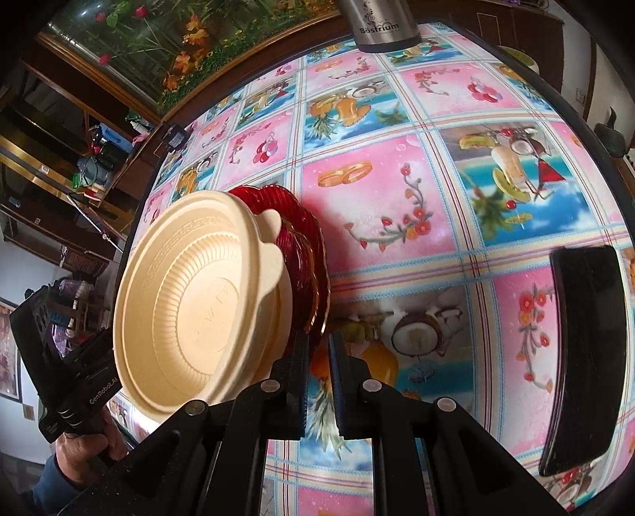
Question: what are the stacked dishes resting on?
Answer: they're resting on a table covered with a colourful patterned tablecloth.

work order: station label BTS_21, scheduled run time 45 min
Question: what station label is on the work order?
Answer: BTS_21

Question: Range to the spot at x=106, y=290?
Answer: 255.8 cm

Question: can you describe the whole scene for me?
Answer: a black two-fingered gripper reaches over a table with a pink and blue cloth printed with fruit, flowers and beach scenes. cream and dark red dishes are stacked on the left side, a flat black object lies on the right, and a metal container stands at the far edge. a person's hand and some cluttered furniture show up in the background on the left.

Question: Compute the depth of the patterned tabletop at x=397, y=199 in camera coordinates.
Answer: 18.5 cm

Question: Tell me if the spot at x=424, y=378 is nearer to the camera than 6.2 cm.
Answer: no

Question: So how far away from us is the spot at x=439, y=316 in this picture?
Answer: 14.4 cm

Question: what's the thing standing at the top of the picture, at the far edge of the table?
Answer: a grey metallic bottle or tumbler

